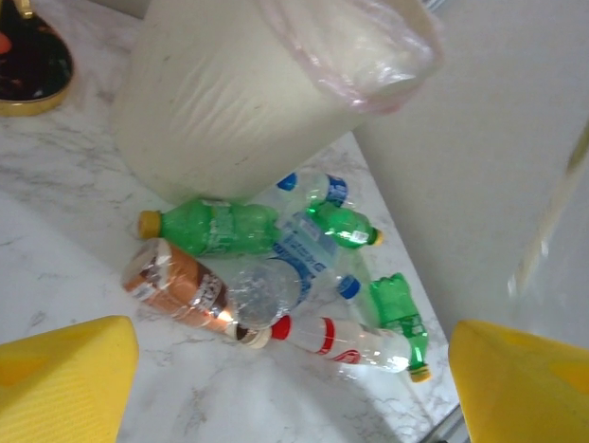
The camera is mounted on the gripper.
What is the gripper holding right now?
Nothing
In this picture, how far from the camera is the loose bottles located at (272, 270) in cm?
35.8 cm
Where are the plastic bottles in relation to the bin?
The plastic bottles are lying next to the base of the bin.
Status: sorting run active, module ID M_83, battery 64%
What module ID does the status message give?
M_83
From the camera, how far is the surface at (510, 37) in cm?
67.2 cm
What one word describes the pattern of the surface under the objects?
Marble
